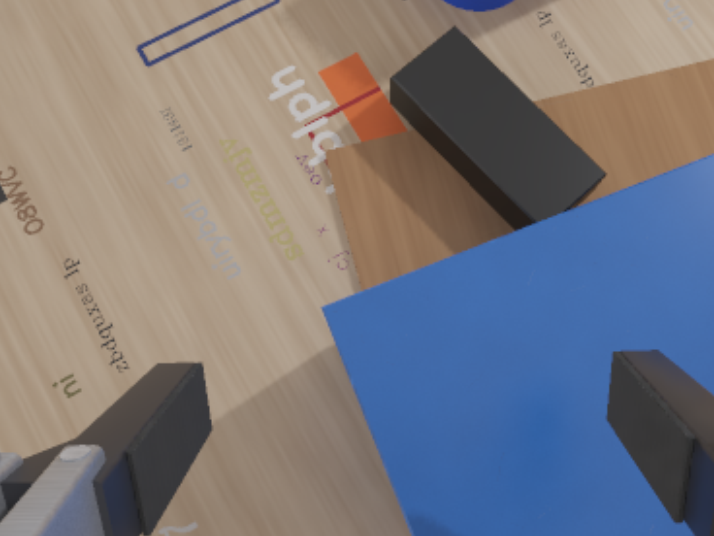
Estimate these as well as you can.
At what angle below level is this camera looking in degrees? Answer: 74
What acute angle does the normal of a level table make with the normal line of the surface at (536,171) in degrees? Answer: 0
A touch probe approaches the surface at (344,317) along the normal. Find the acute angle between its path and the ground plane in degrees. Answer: 90
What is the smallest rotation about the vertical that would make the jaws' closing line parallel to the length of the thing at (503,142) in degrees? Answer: 49
